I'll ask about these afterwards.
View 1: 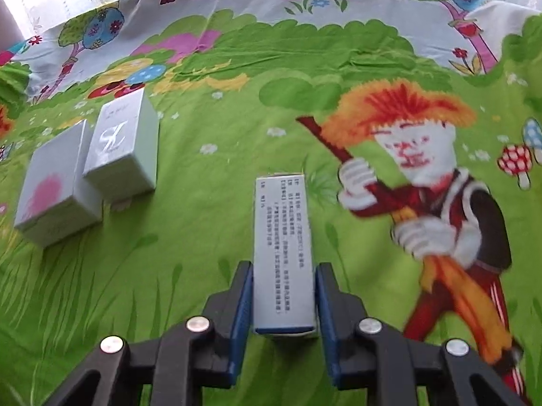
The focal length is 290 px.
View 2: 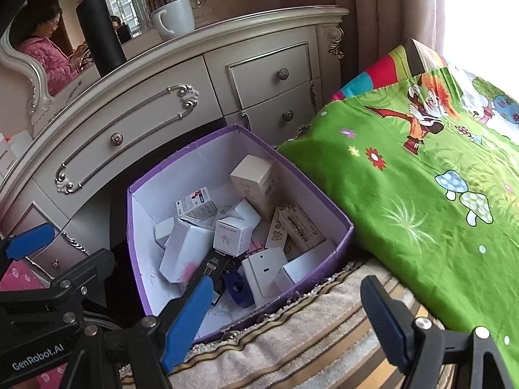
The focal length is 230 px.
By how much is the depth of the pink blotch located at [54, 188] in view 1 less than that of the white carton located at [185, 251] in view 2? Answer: 0.133 m
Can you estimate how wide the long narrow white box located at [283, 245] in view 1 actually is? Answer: 0.023 m
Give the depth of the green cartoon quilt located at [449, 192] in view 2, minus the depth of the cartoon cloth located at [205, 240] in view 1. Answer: 0.077 m
